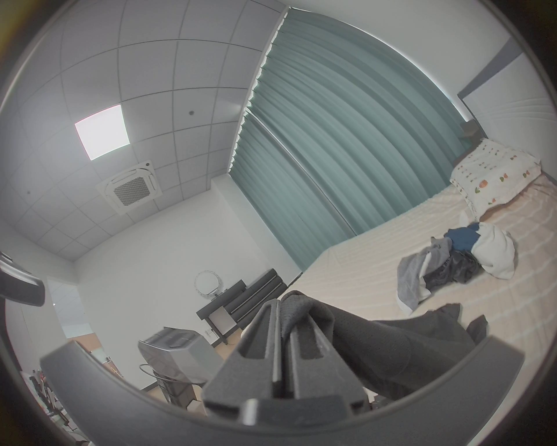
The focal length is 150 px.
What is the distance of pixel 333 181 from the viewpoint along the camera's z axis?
1.765 m

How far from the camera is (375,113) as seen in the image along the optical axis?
106.8 centimetres

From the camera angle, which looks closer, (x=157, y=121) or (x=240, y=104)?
(x=157, y=121)

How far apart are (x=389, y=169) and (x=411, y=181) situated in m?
0.251

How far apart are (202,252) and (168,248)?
2.345 ft

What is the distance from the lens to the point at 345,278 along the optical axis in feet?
2.999

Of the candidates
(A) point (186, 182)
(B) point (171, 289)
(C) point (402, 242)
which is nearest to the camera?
(C) point (402, 242)

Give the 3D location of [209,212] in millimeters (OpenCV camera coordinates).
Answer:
(-1548, -225, 3262)

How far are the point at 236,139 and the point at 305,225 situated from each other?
6.855ft

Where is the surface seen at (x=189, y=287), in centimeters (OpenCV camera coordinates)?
(-169.2, 123.5, 250.8)

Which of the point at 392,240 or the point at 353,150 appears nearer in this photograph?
the point at 392,240

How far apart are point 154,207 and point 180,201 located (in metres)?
0.619

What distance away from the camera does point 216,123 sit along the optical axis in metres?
2.045

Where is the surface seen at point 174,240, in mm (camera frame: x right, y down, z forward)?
(-2142, 371, 2733)

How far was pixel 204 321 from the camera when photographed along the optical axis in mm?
2351

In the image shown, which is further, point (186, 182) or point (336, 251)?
point (186, 182)

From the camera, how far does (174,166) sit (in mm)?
2198

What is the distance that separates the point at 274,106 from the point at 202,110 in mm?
1023

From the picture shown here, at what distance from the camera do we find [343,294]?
2.503 feet

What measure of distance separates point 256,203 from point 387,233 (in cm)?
260.8

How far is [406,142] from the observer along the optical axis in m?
1.007

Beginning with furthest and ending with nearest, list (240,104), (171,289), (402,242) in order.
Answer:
(171,289) → (240,104) → (402,242)

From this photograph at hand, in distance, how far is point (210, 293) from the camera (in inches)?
102.52
